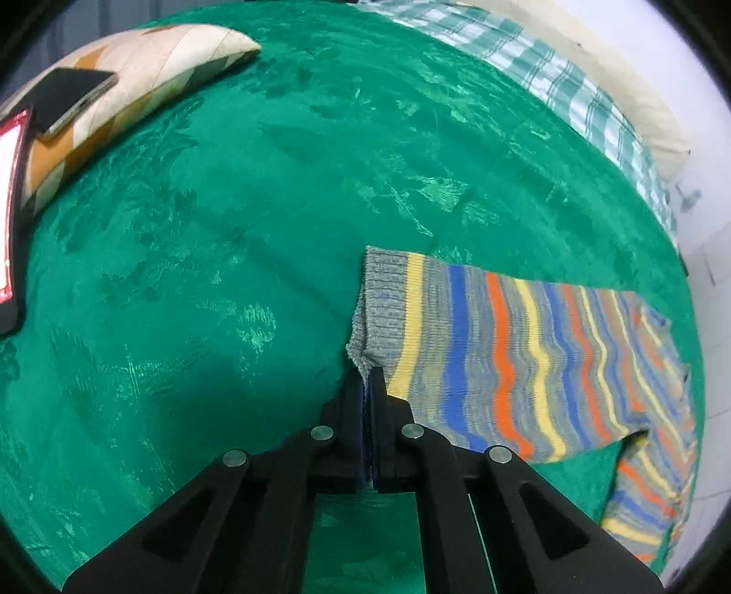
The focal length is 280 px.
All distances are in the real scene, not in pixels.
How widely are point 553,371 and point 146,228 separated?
0.226 meters

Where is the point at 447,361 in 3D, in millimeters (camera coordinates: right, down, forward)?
(36, 25, 116)

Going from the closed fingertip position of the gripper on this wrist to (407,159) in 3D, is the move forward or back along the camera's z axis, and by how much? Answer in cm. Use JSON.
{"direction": "forward", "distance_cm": 3.6}

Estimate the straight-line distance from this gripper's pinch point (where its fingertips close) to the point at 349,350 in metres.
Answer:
0.028

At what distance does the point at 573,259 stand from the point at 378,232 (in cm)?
17.5

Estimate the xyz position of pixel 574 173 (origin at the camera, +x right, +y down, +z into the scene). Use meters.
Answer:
(0.303, -0.185, 0.286)

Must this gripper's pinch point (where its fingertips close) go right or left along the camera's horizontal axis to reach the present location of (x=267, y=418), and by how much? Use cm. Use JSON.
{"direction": "left", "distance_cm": 3.4}

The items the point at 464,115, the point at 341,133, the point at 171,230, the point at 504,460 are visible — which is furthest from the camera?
the point at 464,115

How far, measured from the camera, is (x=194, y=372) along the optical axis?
0.090 meters

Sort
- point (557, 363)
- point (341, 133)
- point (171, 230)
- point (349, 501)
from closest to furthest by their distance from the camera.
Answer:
point (349, 501)
point (171, 230)
point (557, 363)
point (341, 133)

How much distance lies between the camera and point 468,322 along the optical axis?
0.125 metres

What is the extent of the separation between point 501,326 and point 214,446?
0.138 m

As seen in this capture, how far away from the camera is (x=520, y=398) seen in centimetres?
12.0

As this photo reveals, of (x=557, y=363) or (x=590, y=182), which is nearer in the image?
(x=557, y=363)

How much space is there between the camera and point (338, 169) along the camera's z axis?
0.481 feet

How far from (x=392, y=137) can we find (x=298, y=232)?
0.110 metres

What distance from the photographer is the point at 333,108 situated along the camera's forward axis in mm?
174

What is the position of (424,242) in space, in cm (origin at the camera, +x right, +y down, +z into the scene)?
(3.2, -3.1, 14.2)

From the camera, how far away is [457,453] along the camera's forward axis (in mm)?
70

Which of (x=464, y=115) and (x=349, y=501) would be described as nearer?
(x=349, y=501)

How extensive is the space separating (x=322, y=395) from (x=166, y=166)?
150mm

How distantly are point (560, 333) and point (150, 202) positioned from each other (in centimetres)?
24.4

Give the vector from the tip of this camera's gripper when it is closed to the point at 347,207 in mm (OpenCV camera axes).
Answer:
(-7, -84, 7)

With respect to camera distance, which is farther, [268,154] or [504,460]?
[268,154]

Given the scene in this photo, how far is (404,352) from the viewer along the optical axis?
113 mm

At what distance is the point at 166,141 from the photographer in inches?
4.96

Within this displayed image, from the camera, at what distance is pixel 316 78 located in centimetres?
19.1
